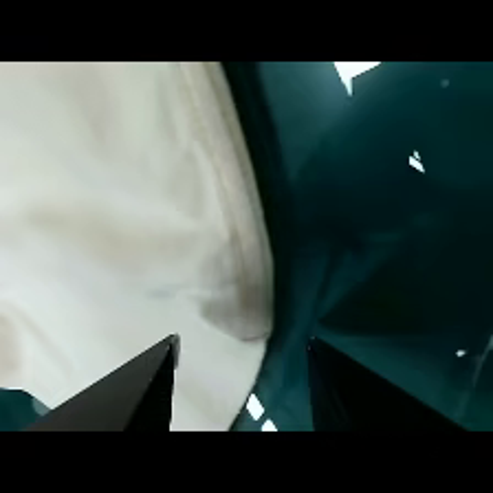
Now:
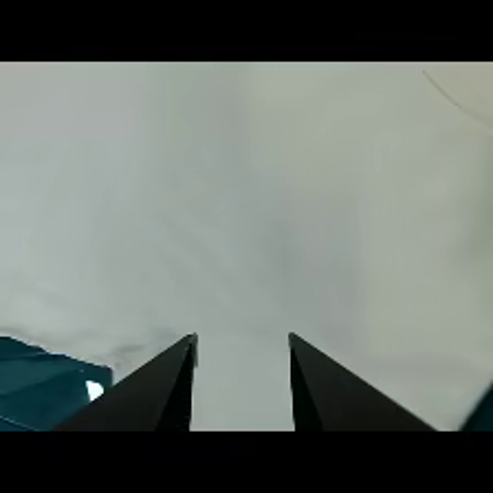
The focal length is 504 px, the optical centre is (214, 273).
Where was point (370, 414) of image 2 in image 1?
on the gripper
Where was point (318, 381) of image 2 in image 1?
on the gripper
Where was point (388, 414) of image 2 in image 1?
on the gripper
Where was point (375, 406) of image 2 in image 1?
on the gripper
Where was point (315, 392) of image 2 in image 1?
on the gripper
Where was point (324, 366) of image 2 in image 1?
on the gripper
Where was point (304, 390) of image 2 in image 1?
on the gripper
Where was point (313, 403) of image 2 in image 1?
on the gripper
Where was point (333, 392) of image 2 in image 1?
on the gripper
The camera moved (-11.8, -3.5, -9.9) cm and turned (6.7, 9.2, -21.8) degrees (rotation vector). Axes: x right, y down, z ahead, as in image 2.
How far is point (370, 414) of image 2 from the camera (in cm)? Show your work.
Match in image 1: it moves with the camera, so can't triangulate
Estimated depth ≈ 10.8 cm
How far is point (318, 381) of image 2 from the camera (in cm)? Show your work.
Match in image 1: it moves with the camera, so can't triangulate
Estimated depth ≈ 12.7 cm
